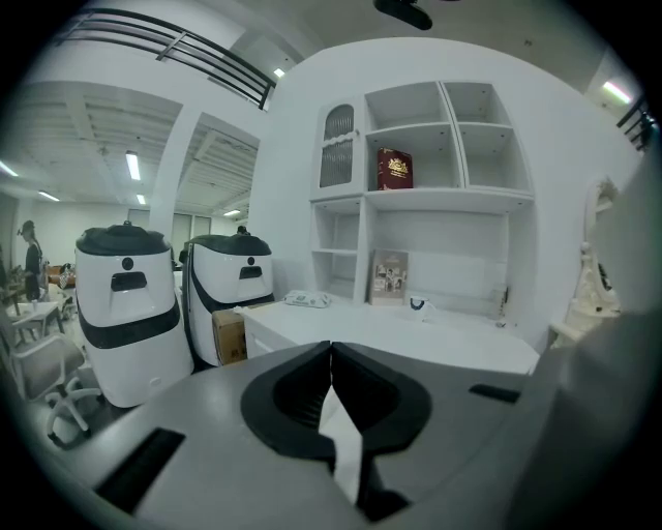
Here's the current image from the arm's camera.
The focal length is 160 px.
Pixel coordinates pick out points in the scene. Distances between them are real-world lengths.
Question: How far is it from pixel <454, 300> over to pixel <347, 299>?
Answer: about 55.6 cm

Question: Depth of pixel <208, 304> from the viewer?
Answer: about 77.1 cm

Question: Pixel <454, 300> or pixel <224, 192>, farther from camera?
Answer: pixel <224, 192>

Question: Camera distance of pixel <243, 154>?
Answer: about 219.4 cm

Question: Depth estimate for pixel <313, 176>, please.
Answer: about 77.6 cm

Question: Give the depth of pixel <347, 299> relative to the camera.
Answer: about 81.1 cm

